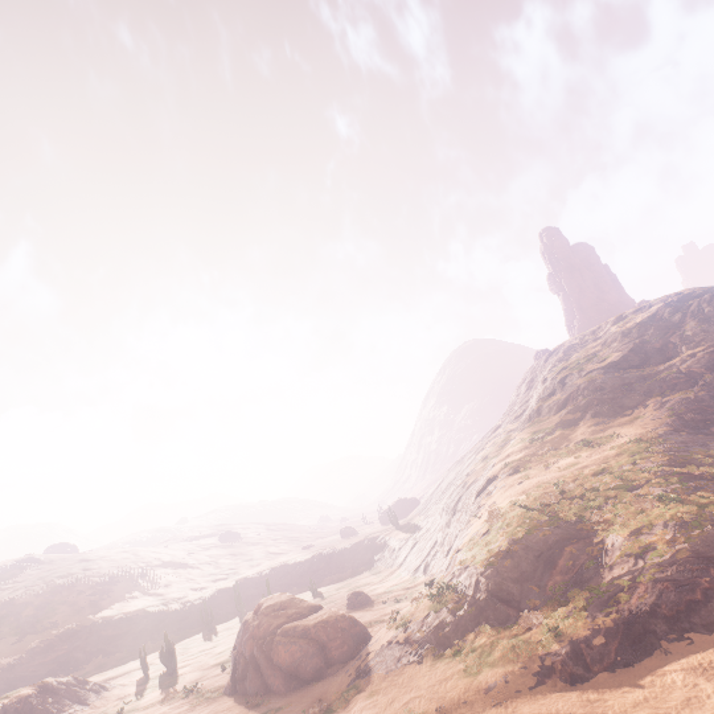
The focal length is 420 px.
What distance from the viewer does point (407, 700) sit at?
61.0ft

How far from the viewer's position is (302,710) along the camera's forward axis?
2150 centimetres

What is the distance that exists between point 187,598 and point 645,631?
68.1 meters

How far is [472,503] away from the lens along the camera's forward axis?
128 ft

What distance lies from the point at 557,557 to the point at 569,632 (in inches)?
200

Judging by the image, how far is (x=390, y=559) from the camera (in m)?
60.6

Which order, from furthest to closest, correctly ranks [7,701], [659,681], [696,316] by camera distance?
[696,316], [7,701], [659,681]

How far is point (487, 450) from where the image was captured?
60.5 m

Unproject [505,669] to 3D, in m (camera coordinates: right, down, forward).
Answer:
(6.65, 14.02, 17.90)

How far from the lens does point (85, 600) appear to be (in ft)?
217

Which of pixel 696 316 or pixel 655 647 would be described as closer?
pixel 655 647

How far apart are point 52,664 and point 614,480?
230 feet

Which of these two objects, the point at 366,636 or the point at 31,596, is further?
the point at 31,596

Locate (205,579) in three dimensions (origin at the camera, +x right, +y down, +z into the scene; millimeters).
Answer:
(-27094, 40371, 74313)

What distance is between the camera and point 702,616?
16.9 m

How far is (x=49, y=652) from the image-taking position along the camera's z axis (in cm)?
5492

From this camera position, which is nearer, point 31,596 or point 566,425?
point 566,425

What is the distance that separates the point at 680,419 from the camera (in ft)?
118

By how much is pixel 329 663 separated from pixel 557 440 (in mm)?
29047

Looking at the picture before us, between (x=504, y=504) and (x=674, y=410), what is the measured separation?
768 inches

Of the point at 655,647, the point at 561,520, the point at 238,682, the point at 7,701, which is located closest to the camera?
the point at 655,647

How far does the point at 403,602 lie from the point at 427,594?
47.2 feet

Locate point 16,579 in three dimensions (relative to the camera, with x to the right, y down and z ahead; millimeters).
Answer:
(-60445, 39997, 74367)
